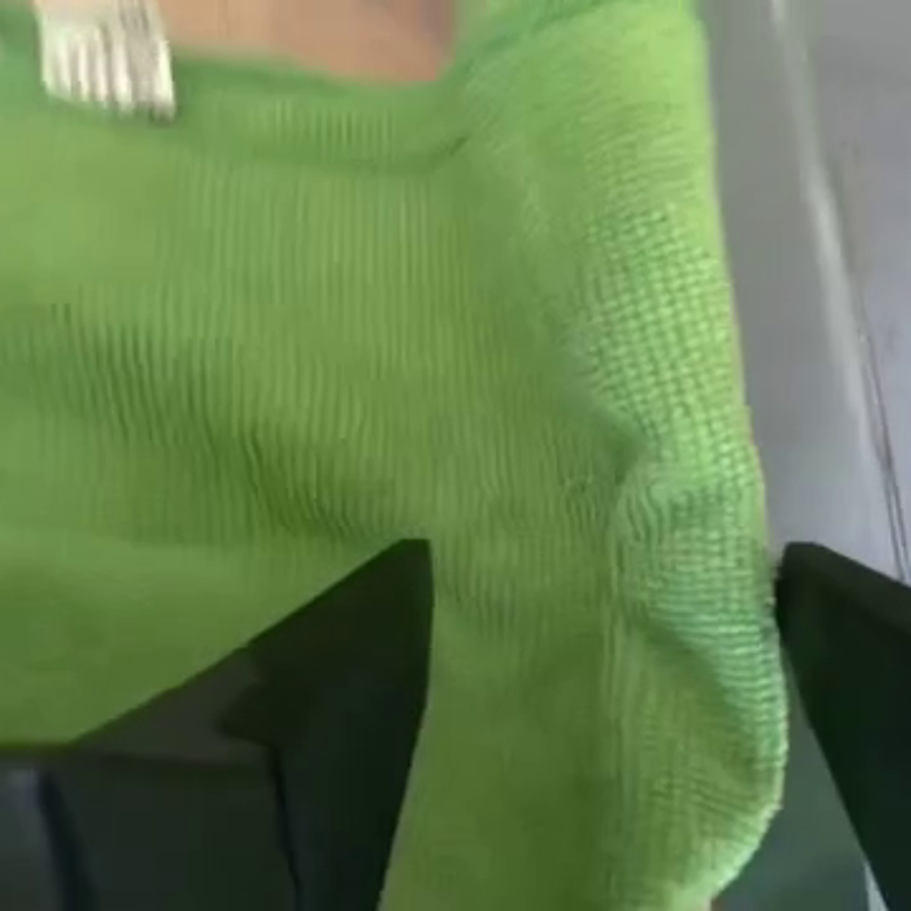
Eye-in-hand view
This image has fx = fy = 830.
Prompt: Which sideways error, right or left from the camera's view, does the gripper have when the small white tag @ <107, 61> is the reference?
Response: right

Prompt: Is the lime green towel @ <130, 363> farther from the right or left edge of the photo?
Response: right

